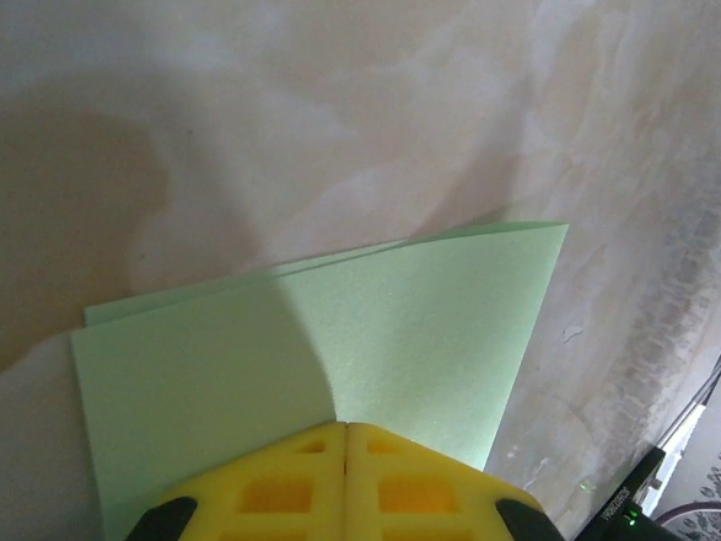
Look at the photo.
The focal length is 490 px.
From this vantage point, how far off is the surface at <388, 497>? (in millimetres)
72 millimetres
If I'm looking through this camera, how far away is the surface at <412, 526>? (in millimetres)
59 millimetres
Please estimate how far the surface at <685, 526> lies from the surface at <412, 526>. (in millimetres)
772 millimetres
